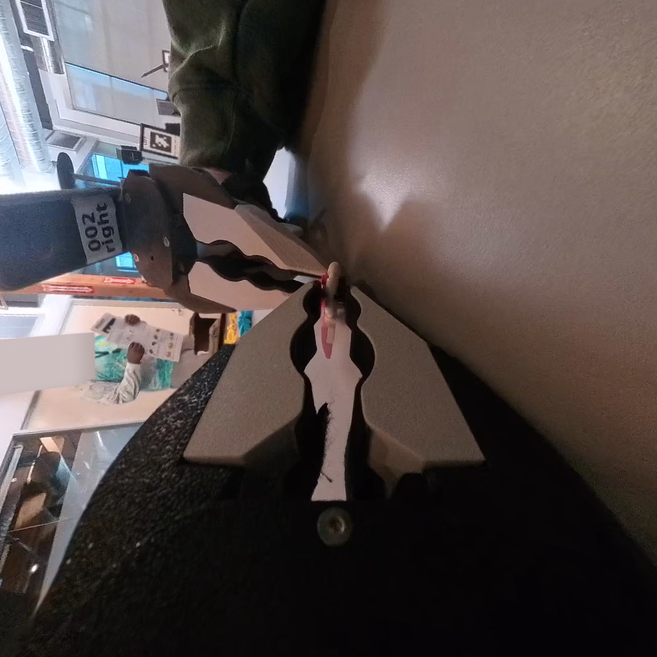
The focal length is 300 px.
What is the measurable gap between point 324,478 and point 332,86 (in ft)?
0.758

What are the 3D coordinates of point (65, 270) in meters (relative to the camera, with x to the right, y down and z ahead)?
(-0.156, -0.035, 0.181)

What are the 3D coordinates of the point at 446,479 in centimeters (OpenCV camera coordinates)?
(2.4, 3.0, 6.2)

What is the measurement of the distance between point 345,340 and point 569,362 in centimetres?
10.4

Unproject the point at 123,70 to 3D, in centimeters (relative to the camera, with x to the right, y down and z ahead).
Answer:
(-332.8, -422.8, 482.3)

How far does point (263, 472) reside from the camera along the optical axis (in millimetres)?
67

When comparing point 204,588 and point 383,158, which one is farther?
point 383,158

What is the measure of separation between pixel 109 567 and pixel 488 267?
102 mm

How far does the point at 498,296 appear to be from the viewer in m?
0.079

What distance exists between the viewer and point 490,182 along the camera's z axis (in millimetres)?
82

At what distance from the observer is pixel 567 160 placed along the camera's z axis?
6.4 cm

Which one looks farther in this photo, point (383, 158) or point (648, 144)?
point (383, 158)

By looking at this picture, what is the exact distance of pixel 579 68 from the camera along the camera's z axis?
0.203ft

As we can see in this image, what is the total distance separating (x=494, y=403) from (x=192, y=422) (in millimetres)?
74

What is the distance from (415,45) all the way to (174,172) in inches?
5.39

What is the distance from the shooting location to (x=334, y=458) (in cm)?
16.7

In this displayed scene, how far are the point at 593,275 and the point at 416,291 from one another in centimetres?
5.4

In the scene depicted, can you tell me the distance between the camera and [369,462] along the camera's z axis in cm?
7.9

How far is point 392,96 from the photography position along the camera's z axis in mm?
122

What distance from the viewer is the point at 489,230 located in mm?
82
